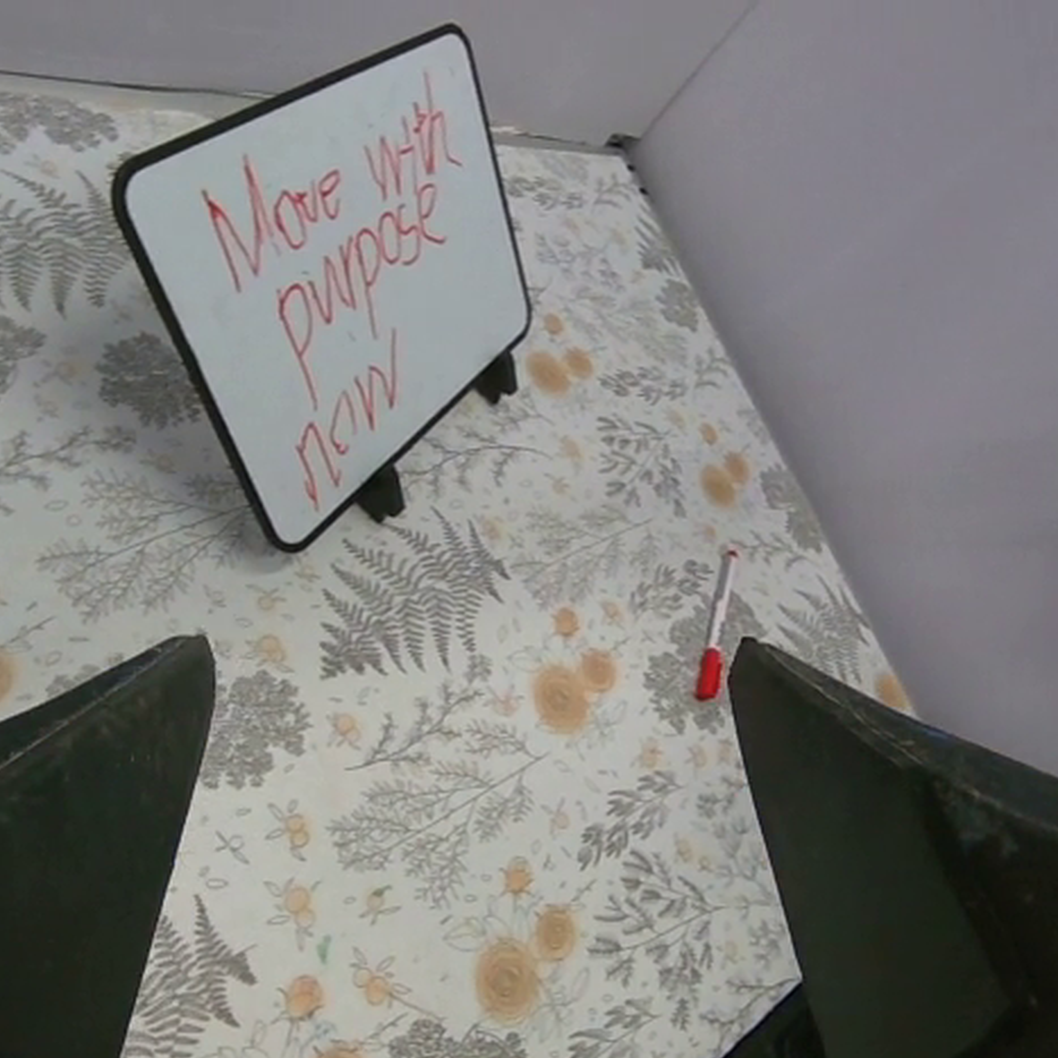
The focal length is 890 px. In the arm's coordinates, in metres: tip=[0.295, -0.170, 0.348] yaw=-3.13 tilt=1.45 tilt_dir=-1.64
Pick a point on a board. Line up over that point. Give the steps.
Board: at (325, 248)
Where the gripper would land: (74, 918)
Gap right in the picture: about 0.031 m
Gap up in the picture: about 0.326 m
Picture right, in the arm's axes = (cos(yaw), sin(yaw)) = (cos(-3.13), sin(-3.13)) = (-1.000, -0.012)
Picture up, in the arm's axes = (-sin(yaw), cos(yaw)) = (0.012, -1.000)
Move = gap right * picture right + gap up * picture up = 0.031 * (-1.000, -0.012) + 0.326 * (0.012, -1.000) = (-0.027, -0.326) m
New position = tip + move = (0.295, -0.170) + (-0.027, -0.326) = (0.268, -0.496) m
Length of the move = sqrt((-0.027)^2 + (-0.326)^2) = 0.327 m
Lined up before the move (within 0.02 m)? 0.327 >= 0.02, so no
